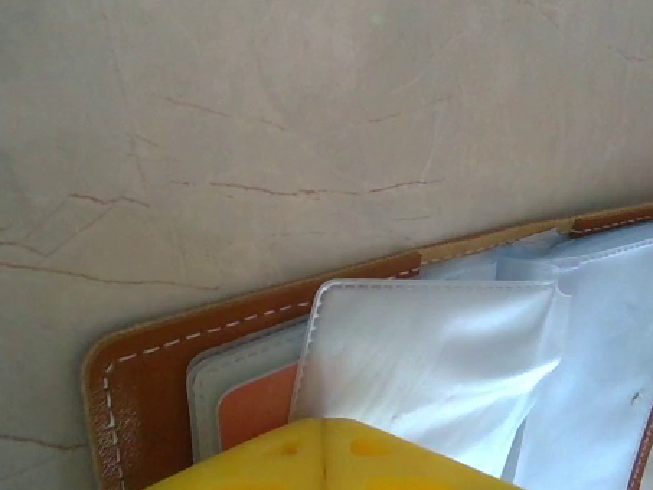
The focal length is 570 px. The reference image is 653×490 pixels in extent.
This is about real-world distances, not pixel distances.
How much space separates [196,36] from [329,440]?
0.186 ft

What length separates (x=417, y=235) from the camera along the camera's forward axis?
0.102 metres

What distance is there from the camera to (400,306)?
8.9 centimetres

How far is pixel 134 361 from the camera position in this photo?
0.073 m

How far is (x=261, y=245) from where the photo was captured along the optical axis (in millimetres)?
83

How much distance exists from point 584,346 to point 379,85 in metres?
0.077

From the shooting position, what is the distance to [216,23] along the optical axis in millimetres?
68

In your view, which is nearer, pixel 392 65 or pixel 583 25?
pixel 392 65

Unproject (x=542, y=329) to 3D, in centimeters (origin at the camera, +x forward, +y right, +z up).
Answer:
(10.7, 4.1, -1.6)

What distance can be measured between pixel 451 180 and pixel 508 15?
30mm

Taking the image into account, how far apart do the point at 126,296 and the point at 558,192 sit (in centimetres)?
9.4

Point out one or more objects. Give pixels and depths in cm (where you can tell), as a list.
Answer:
- creased clear pocket (443, 349)
- brown card holder (154, 385): 7.5 cm
- orange-red card (252, 410): 8.2 cm

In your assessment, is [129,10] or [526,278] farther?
[526,278]

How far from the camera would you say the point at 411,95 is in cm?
9.0

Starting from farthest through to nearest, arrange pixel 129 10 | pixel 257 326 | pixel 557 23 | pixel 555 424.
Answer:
pixel 555 424 > pixel 557 23 > pixel 257 326 > pixel 129 10

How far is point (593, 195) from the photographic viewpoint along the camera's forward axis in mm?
133

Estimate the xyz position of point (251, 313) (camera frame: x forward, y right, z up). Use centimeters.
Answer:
(8.1, -1.1, -1.0)

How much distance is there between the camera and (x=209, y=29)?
0.068 meters
